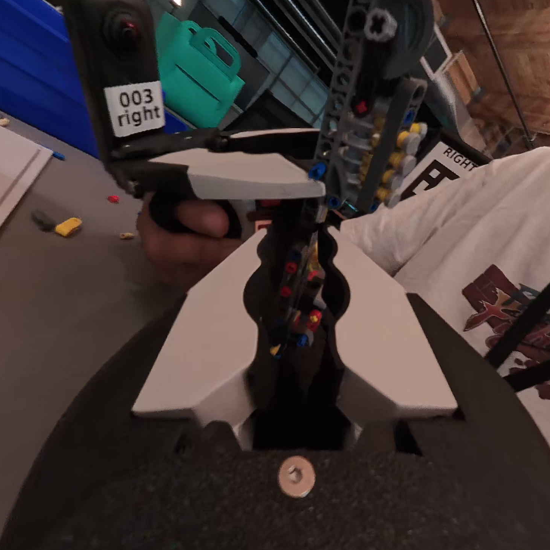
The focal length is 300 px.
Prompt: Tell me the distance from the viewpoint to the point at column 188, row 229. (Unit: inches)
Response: 7 inches.

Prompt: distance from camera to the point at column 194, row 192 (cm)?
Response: 15 centimeters.

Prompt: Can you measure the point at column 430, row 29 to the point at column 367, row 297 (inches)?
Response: 3 inches.

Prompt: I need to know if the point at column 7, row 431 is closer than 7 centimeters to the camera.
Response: No.

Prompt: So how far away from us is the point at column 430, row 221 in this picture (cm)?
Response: 42 centimeters.

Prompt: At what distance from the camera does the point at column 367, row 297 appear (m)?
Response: 0.09 meters.

